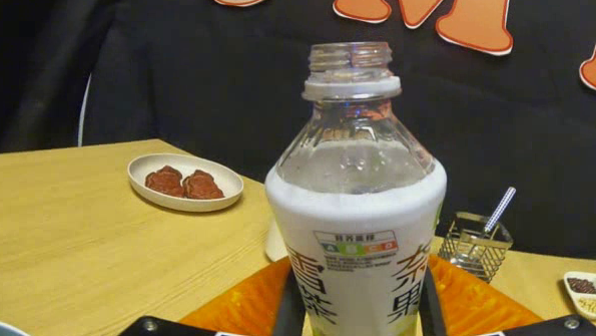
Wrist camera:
Estimate the camera's range to the point at column 248, row 81. Roughly is fine.
=> Around 0.65 meters.
Quick one: depth of the spoon near column 500, row 210? Roughly is fine.
=> I'd say 0.37 meters.
Which is farther from the spot the photo was taken from, the orange coaster near column 240, row 303 or the point at column 575, row 283?
=> That's the point at column 575, row 283.
The point at column 138, row 69 is how far from the camera? Roughly is fine.
=> 0.79 meters from the camera.
Is the point at column 447, row 278 more distant from the camera than 0.047 meters? Write 1 for yes and 0 for no.
=> 1
0.2 meters: is the point at column 357, row 320 farther than that from the camera? Write 1 for yes and 0 for no.
=> 0
